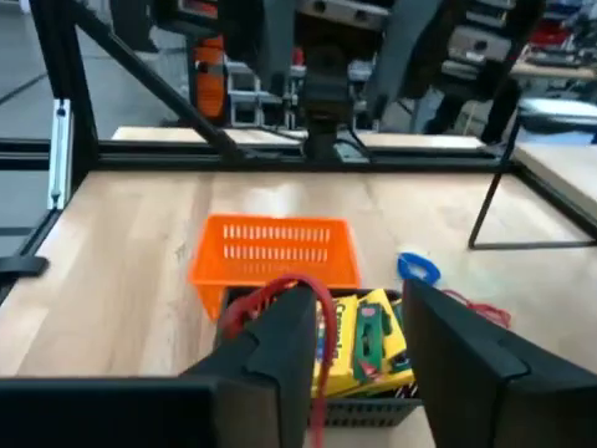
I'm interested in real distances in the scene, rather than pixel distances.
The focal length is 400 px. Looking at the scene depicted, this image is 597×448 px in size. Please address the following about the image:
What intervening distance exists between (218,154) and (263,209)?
0.502 ft

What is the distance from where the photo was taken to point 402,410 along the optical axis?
0.280m

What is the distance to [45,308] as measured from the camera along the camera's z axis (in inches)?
15.29

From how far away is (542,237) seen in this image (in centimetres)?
55.3

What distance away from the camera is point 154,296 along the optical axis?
0.410 metres

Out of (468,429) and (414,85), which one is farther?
(414,85)

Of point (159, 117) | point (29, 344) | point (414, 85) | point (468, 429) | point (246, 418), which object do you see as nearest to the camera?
point (246, 418)

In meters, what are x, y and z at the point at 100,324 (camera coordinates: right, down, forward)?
(-0.182, 0.092, 0.377)

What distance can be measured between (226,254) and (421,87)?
31.1 centimetres

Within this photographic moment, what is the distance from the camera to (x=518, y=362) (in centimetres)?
6.0

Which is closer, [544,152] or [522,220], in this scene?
[544,152]

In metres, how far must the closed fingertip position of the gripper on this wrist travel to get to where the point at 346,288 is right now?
0.244

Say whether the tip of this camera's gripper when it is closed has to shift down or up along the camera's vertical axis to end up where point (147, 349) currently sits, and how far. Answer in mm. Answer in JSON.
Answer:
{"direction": "down", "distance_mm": 90}

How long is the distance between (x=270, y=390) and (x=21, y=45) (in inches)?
201.99

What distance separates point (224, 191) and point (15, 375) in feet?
1.116

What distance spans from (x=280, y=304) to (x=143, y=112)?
3.103 m

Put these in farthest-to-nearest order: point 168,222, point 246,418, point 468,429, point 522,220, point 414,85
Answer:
point 522,220 > point 168,222 > point 414,85 > point 468,429 > point 246,418

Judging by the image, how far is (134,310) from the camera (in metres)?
0.392

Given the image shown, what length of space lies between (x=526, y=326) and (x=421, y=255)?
0.467 ft

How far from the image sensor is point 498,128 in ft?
8.915

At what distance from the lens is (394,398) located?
26.7cm

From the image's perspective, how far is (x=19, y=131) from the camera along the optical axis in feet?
8.176

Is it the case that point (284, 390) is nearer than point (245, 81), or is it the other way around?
point (284, 390)

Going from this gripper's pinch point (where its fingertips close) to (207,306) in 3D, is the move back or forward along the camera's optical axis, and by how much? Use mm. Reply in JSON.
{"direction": "forward", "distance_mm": 265}

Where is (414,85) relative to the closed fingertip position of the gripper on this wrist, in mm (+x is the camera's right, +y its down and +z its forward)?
(41, -87, 87)

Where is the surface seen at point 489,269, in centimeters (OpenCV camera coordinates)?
(23.6, 5.6, 48.2)

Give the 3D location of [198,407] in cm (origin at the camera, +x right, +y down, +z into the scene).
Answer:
(-0.9, 1.6, 3.5)
